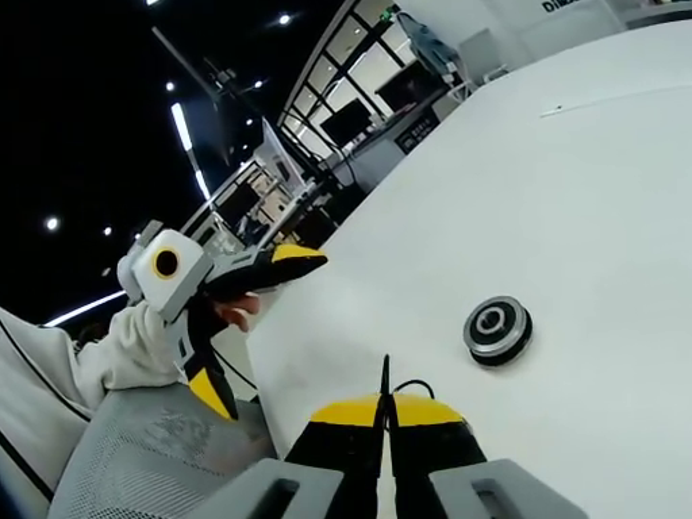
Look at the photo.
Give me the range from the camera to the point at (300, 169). It's about 76.1 cm away.
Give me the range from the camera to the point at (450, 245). It's about 27.9 cm away.
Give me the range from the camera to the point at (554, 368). It's about 11.3 cm away.
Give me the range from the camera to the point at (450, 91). It's about 195.4 cm away.
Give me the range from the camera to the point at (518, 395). It's about 12.0 cm away.
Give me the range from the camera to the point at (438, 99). It's about 201.5 cm away.
